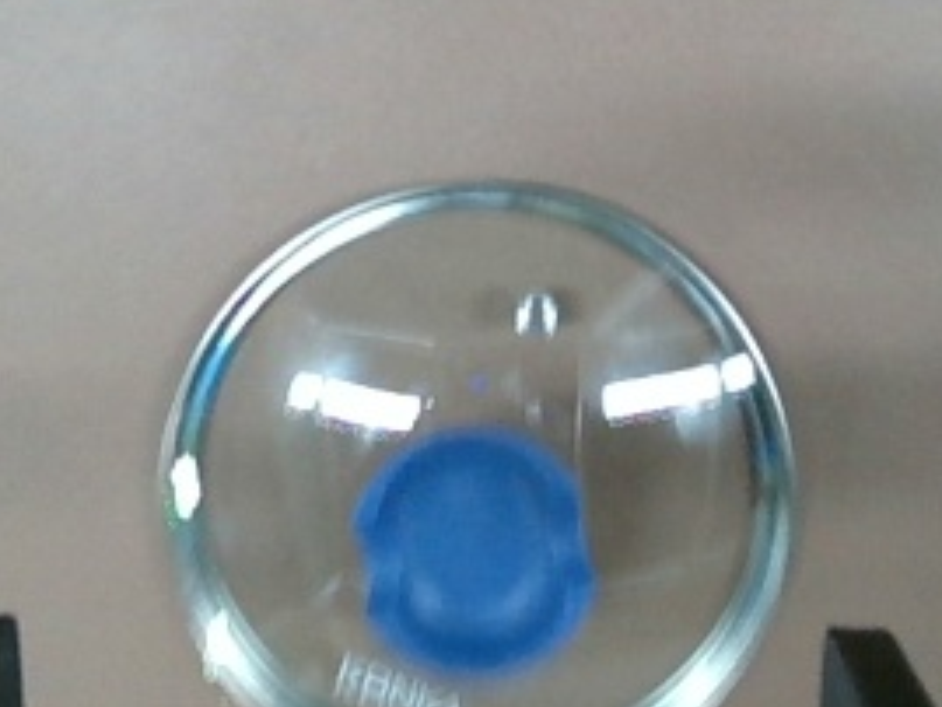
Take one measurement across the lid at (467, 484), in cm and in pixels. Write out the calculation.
True span ≈ 17.5 cm
Edge pixels: (162, 484), (789, 484)
Span in pixels = 789 − 162 = 627 px
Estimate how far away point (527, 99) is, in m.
0.37
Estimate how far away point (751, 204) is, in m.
0.38
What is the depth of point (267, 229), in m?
0.38
